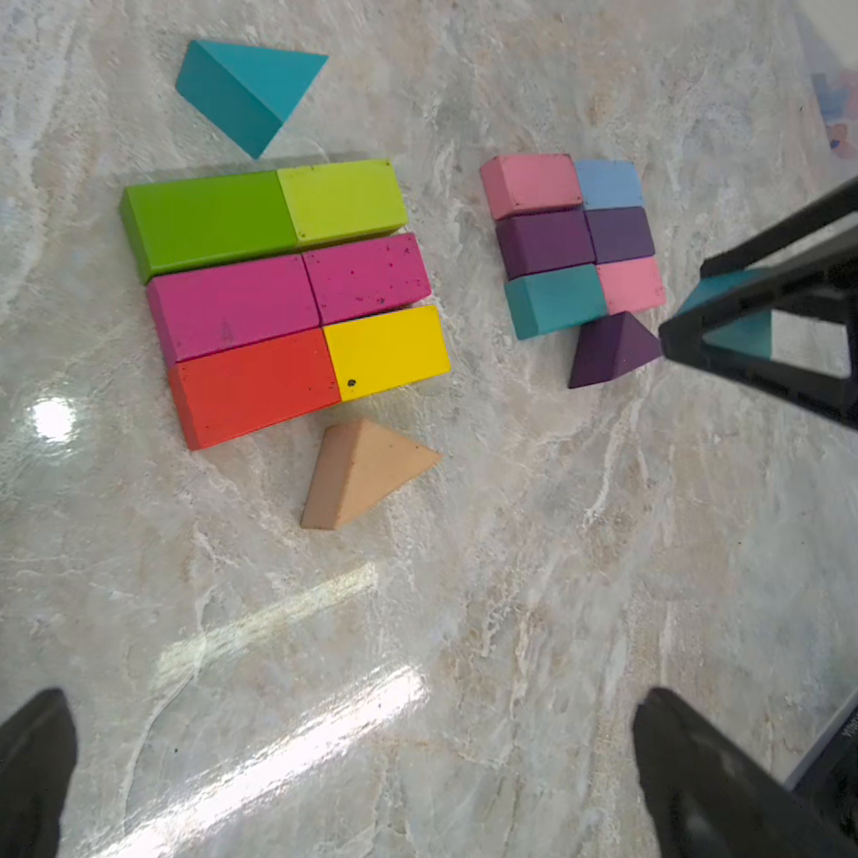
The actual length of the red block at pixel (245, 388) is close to 2.4 inches.
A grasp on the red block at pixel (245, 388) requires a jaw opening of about 1.1 inches.
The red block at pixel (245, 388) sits 8.5 inches from the camera.
